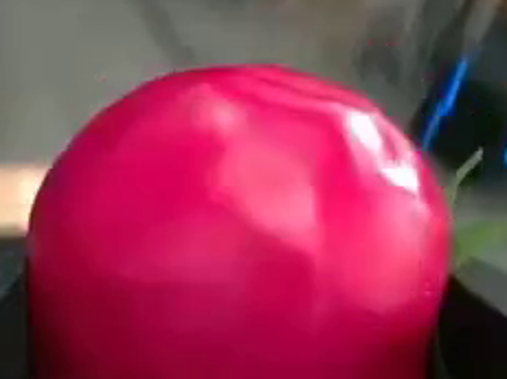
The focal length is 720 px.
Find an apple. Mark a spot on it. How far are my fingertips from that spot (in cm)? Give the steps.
Where the fingertips would meet: pixel (242, 276), depth ≈ 10.9 cm
Apple: pixel (238, 299), depth ≈ 8.5 cm
Forward = object depth - fingertip depth = 8.5 - 10.9 = -2.4 cm
Right of the fingertips ≈ -0.3 cm
Down from the fingertips ≈ -0.1 cm
Straight-line distance = sqrt(forward^2 + right^2 + down^2) = sqrt((-2.4)^2 + (-0.3)^2 + (-0.1)^2) = 2.4 cm
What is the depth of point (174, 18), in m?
3.86
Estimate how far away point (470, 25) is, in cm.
365.3
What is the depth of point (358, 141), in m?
0.09
